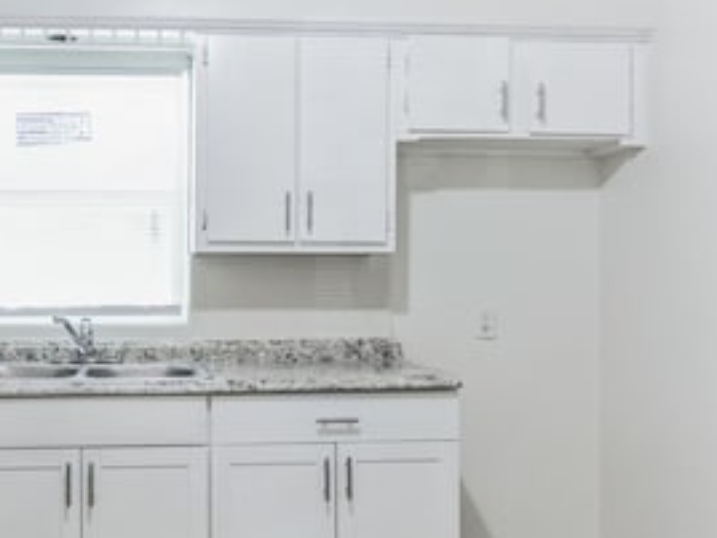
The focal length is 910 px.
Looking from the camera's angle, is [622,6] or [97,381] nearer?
[97,381]

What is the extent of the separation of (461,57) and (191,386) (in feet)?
5.24

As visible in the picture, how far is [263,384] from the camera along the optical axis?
2916mm

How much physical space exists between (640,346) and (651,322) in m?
0.11

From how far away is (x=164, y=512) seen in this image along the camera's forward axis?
110 inches

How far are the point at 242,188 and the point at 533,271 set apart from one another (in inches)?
50.6

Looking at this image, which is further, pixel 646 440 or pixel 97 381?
pixel 646 440

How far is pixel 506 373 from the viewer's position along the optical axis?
381 centimetres

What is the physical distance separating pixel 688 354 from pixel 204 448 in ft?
5.53

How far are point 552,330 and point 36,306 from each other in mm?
2072

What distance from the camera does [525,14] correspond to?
3.60m

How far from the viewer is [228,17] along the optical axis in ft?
10.9

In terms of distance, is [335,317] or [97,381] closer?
[97,381]

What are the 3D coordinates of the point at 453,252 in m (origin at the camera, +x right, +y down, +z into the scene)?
(0.36, -0.06, 3.78)

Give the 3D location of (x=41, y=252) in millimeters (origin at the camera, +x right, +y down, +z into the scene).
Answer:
(-1254, -66, 3454)

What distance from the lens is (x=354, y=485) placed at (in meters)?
2.95

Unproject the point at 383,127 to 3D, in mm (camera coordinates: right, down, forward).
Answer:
(75, -511, 3401)

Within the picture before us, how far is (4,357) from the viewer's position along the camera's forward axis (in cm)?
326

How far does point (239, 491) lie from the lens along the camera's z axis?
9.41 ft

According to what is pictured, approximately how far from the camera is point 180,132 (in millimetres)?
3593

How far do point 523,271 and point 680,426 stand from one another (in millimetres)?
837
